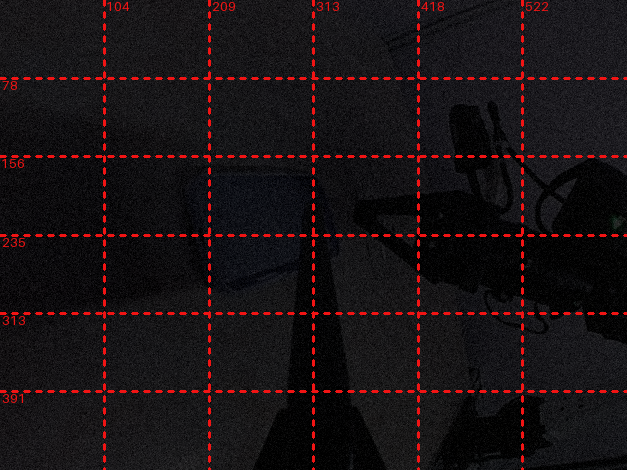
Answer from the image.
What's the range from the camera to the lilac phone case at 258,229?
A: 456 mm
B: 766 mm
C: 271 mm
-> C
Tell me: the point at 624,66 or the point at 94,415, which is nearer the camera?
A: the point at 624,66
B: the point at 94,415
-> B
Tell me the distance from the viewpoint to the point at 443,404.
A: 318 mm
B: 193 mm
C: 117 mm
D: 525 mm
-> D
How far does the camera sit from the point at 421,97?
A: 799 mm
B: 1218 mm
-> A
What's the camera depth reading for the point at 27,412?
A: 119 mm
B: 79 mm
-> A
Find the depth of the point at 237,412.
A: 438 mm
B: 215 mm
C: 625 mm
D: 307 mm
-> B
